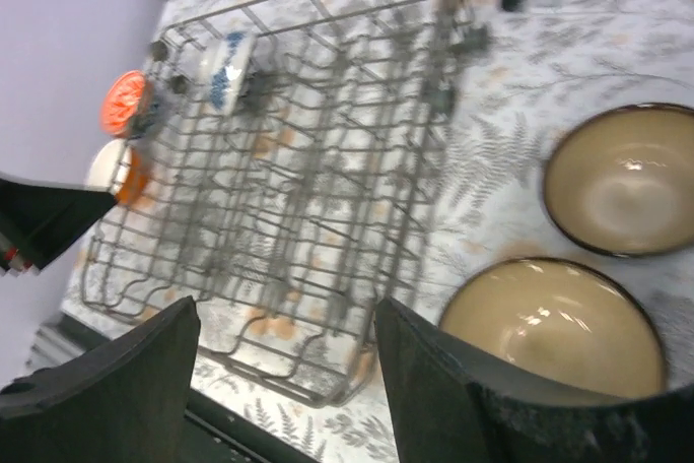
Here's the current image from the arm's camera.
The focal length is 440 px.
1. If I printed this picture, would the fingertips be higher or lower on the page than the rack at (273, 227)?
The fingertips are lower in the picture.
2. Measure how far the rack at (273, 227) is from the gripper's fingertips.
Approximately 41 cm.
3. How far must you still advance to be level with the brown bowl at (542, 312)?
Still 8 cm.
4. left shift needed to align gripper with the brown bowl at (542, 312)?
no
